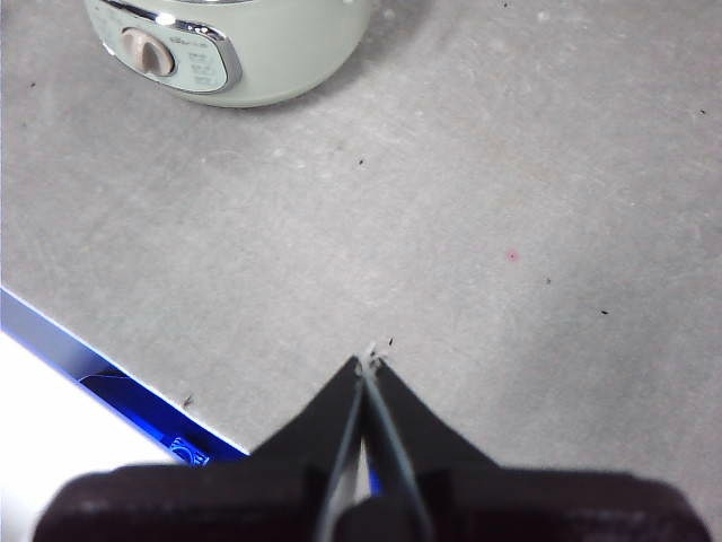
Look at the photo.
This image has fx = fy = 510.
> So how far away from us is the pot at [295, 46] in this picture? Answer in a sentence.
Relative to the camera, the pot at [295, 46] sits at a depth of 394 mm.
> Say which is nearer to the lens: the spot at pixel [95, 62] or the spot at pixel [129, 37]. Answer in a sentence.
Between the spot at pixel [95, 62] and the spot at pixel [129, 37], the one closer to the camera is the spot at pixel [129, 37].
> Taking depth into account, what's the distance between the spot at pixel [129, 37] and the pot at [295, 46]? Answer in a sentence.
The distance from the spot at pixel [129, 37] to the pot at [295, 46] is 118 mm.
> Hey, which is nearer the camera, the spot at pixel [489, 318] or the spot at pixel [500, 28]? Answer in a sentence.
Looking at the spot at pixel [489, 318] and the spot at pixel [500, 28], what sits nearer the lens is the spot at pixel [489, 318].
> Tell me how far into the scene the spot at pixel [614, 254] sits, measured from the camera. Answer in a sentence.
The spot at pixel [614, 254] has a depth from the camera of 451 mm.
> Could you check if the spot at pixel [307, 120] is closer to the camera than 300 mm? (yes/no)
No
